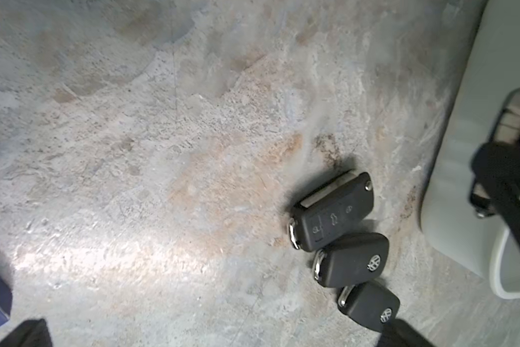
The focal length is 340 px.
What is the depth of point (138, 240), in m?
0.173
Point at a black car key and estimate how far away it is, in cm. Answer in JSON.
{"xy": [351, 262], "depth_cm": 23.3}
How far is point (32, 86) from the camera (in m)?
0.137
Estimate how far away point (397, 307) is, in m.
0.273
